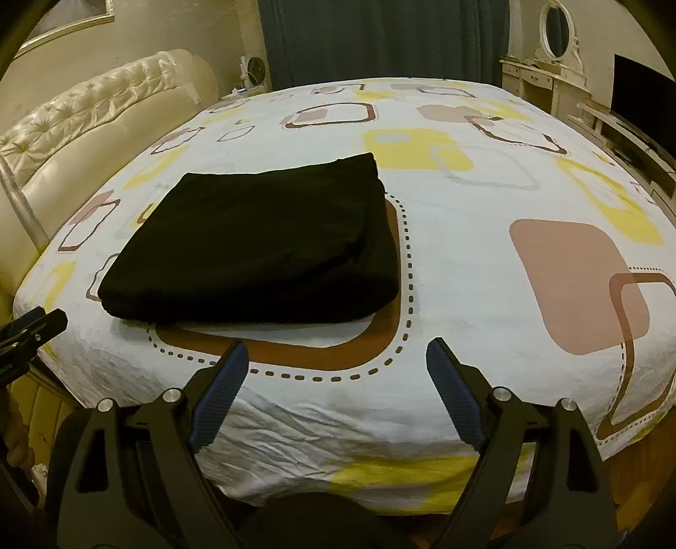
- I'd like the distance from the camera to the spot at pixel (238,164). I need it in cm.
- Around 45.7 cm.
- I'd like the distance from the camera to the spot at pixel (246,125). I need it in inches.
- Around 27.8 in.
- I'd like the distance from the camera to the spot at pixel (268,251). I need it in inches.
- Around 7.5 in.
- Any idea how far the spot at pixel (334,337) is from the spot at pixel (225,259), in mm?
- Around 105 mm.
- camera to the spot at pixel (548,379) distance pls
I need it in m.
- Around 0.132 m.
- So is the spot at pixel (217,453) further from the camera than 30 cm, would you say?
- No.
